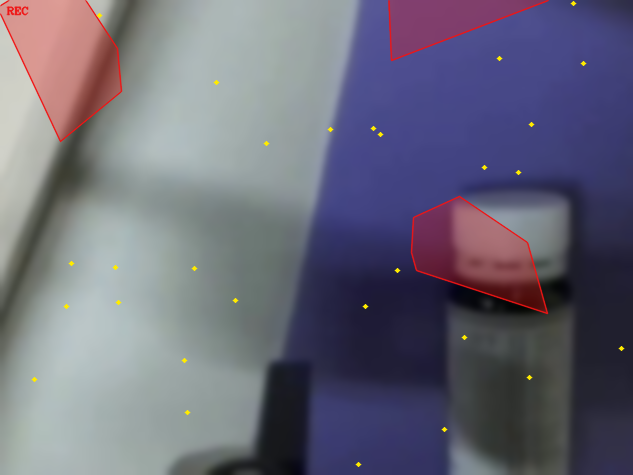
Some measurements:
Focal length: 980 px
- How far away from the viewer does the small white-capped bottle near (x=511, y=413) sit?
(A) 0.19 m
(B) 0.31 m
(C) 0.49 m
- (A)
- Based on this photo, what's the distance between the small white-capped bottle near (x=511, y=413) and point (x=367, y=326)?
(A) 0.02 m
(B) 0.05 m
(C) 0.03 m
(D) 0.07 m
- (C)
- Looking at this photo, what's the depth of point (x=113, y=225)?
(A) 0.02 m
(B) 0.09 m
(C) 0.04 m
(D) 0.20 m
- (D)
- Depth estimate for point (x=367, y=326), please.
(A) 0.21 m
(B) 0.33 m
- (A)
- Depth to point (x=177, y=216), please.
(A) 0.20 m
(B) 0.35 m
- (A)
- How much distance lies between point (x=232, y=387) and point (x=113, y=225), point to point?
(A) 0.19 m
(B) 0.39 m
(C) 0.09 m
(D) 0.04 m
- (D)
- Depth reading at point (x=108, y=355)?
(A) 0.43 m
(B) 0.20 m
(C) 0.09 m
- (B)
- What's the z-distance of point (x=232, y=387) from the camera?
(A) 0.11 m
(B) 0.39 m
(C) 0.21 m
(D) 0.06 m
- (C)
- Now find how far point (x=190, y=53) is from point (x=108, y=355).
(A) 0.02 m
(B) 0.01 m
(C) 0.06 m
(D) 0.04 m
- (C)
